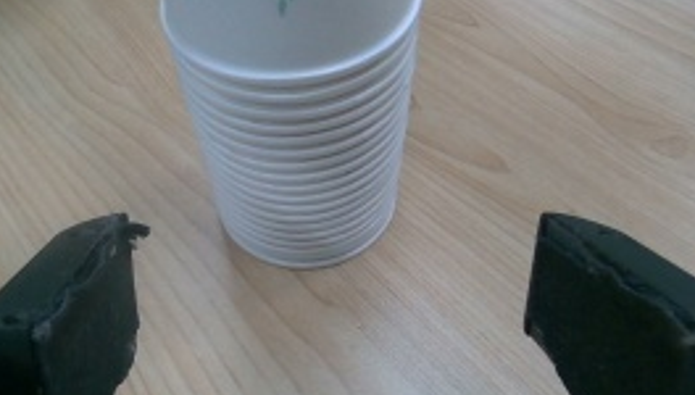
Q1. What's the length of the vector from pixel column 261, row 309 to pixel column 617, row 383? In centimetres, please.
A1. Approximately 14.3 centimetres.

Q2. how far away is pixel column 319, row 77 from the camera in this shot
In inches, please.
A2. Its depth is about 5.6 inches.

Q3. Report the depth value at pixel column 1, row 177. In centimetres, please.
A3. It's 24.1 centimetres away.

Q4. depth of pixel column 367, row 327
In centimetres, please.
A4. It's about 20.3 centimetres away.

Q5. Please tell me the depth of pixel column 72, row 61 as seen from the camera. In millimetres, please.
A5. I'd estimate 285 millimetres.

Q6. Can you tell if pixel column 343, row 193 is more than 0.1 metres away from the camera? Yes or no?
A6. yes

